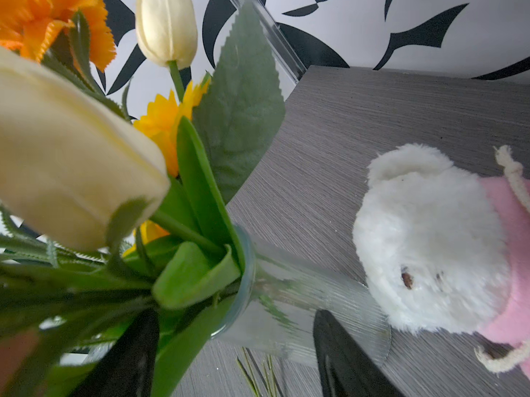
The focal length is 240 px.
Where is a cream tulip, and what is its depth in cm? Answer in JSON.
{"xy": [165, 14], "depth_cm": 12.2}
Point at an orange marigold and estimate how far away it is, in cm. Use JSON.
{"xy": [18, 8], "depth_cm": 11.8}
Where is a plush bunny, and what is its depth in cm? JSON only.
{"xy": [480, 253], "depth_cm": 14.2}
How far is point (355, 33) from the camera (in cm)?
37.0
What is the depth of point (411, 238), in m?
0.164
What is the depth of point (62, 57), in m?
0.128
